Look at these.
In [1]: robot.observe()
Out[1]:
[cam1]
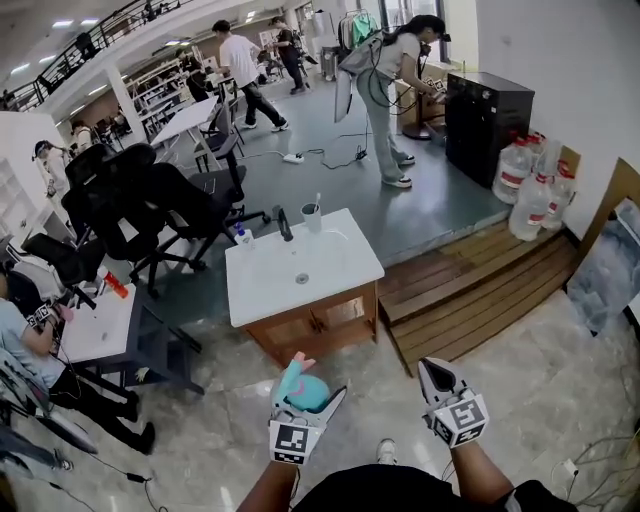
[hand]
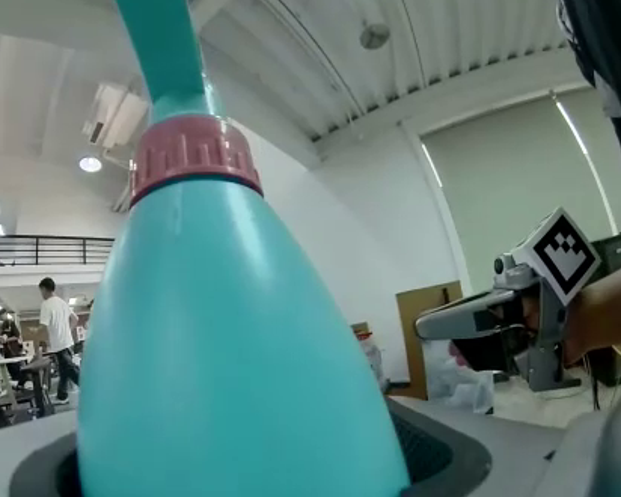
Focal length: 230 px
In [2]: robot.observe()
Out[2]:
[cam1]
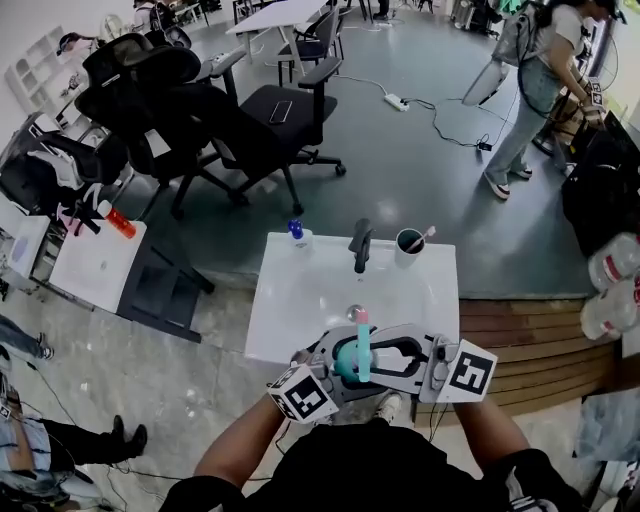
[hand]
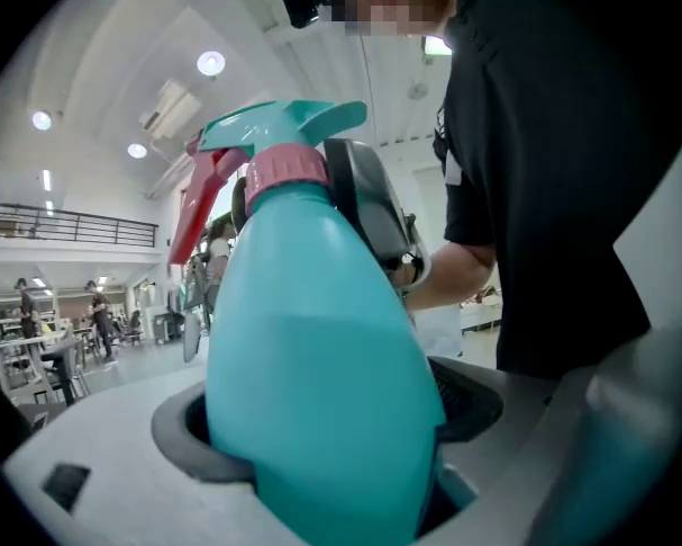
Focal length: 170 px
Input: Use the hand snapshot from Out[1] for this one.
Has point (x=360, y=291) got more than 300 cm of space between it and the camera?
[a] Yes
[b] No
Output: [b]
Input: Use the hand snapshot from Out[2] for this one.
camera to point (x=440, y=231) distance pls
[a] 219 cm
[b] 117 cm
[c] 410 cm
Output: [a]
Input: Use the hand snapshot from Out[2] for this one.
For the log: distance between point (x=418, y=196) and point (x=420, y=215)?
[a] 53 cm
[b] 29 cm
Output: [b]
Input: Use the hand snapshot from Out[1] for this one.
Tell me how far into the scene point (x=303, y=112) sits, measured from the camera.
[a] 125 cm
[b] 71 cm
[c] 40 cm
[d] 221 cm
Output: [d]
